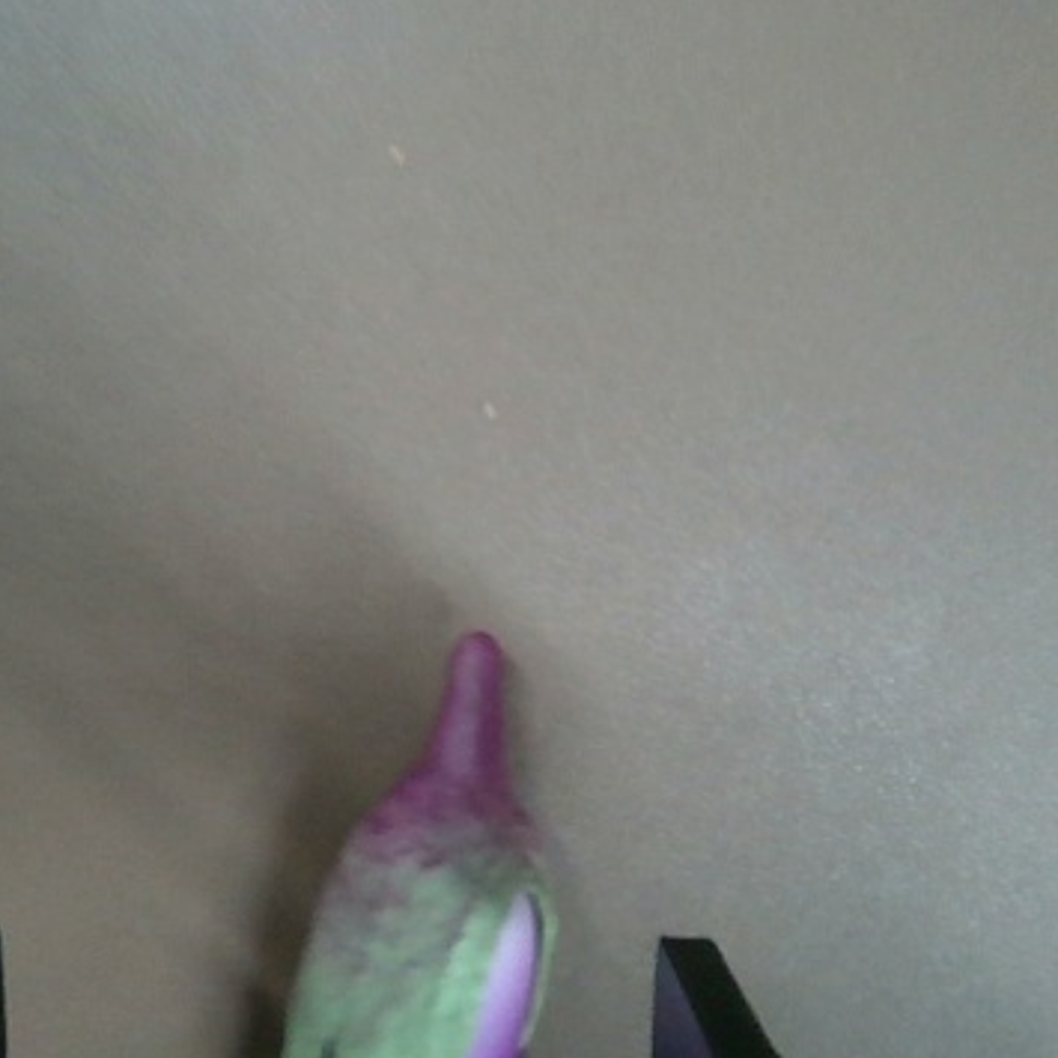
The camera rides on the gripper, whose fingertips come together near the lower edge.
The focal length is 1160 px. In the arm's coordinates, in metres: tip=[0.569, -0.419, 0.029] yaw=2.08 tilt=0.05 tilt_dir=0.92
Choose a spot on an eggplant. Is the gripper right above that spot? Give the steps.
Eggplant: at (409, 1038)
Spot straight below the gripper: (332, 978)
Error right in the picture ≈ 0.011 m
Error up in the picture ≈ -0.006 m
Picture right, in the arm's axes = (cos(yaw), sin(yaw)) = (cos(2.08), sin(2.08)) = (-0.487, 0.873)
Picture up, in the arm's axes = (-sin(yaw), cos(yaw)) = (-0.873, -0.487)
Move = error right × picture right + error up × picture up = 0.011 × (-0.487, 0.873) + (-0.006) × (-0.873, -0.487) = (0.000, 0.013) m
Target = tip + move = (0.569, -0.419) + (0.000, 0.013) = (0.569, -0.406) m
Length of the move = √(0.000² + 0.013²) = 0.013 m
Lined up (within 0.02 m)? 0.013 < 0.02, so yes
